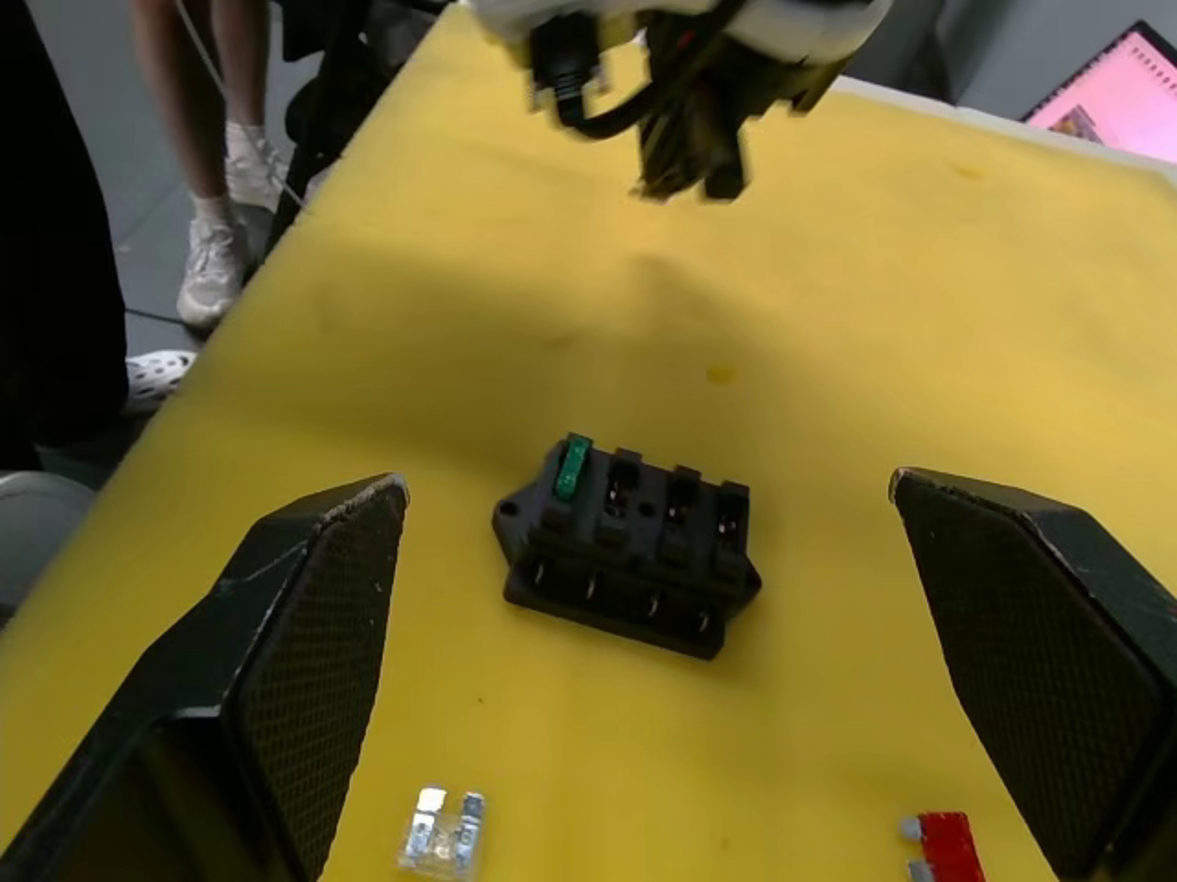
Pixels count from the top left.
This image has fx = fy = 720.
| the black fuse box @ (622, 546) - width | 48 mm |
| length of the black fuse box @ (622, 546) | 83 mm |
| estimated depth of the green fuse @ (578, 445) | 202 mm |
